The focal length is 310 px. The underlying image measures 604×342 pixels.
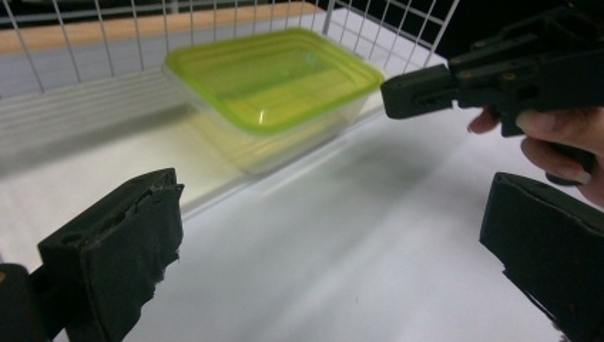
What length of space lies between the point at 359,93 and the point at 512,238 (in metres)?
0.176

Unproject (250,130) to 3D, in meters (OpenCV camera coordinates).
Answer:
(-0.030, -0.024, 0.182)

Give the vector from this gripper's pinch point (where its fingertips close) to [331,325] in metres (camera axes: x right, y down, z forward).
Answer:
(0.006, 0.080, 0.059)

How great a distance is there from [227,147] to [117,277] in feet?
0.575

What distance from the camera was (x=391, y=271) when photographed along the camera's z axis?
0.203m

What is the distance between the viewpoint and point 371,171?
270 mm

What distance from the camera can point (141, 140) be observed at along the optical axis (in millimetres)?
221

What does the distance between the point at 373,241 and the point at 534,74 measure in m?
0.135

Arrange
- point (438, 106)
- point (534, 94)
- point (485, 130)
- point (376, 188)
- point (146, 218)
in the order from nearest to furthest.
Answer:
point (146, 218) → point (534, 94) → point (438, 106) → point (485, 130) → point (376, 188)

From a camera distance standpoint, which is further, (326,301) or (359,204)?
(359,204)

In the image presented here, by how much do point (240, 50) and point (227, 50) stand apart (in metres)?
0.013

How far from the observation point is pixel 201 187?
0.204m

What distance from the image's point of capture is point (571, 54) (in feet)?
0.490

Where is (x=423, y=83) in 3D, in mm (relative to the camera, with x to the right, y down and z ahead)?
(73, -51, 181)

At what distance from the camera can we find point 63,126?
0.215 metres

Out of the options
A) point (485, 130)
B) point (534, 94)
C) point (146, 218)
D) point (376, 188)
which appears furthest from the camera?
point (376, 188)

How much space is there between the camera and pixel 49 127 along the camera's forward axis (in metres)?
0.211

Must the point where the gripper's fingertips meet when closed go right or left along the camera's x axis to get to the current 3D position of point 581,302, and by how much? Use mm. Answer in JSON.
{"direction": "right", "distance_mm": 44}

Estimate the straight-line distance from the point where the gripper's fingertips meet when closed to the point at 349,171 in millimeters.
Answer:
155

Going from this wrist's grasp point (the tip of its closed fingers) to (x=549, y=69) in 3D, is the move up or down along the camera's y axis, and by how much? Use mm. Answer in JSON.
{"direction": "up", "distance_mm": 57}

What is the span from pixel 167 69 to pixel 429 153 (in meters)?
0.246

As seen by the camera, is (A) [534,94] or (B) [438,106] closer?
(A) [534,94]

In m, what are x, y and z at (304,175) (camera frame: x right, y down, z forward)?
(0.003, 0.004, 0.250)

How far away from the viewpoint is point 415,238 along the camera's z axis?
0.228 meters

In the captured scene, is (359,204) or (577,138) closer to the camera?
(577,138)

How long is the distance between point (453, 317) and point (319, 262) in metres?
0.089

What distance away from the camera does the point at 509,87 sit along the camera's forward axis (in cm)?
16.1
